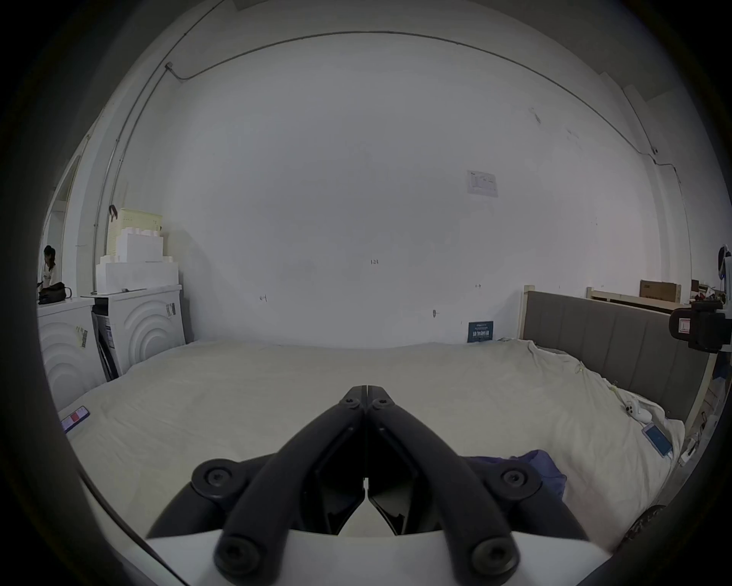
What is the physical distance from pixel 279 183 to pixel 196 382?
1118mm

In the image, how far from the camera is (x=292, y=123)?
41.88 inches

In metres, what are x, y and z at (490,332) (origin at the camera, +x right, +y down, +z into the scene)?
(0.766, 0.238, 1.193)

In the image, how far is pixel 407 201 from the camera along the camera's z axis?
1125mm

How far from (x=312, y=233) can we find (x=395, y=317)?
656 millimetres

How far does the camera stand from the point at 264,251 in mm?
1152

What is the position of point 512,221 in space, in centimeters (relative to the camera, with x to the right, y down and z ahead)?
(93.4, -46.5, 112.9)

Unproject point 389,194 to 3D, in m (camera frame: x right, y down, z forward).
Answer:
(0.128, -0.554, 1.121)

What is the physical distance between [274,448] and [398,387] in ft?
1.50

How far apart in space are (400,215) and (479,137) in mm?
838

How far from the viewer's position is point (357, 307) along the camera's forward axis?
3.866 ft

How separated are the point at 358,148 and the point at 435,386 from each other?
128.3 centimetres

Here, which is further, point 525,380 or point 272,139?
point 272,139

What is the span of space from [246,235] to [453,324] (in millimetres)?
1341

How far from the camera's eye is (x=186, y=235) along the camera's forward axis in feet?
3.74

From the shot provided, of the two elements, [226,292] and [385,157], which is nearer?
[385,157]

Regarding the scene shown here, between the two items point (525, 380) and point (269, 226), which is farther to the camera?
point (269, 226)

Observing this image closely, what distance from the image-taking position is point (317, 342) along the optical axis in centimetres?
119.3

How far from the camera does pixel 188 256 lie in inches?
45.35

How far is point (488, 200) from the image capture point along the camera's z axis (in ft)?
3.67

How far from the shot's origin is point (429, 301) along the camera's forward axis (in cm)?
117.7
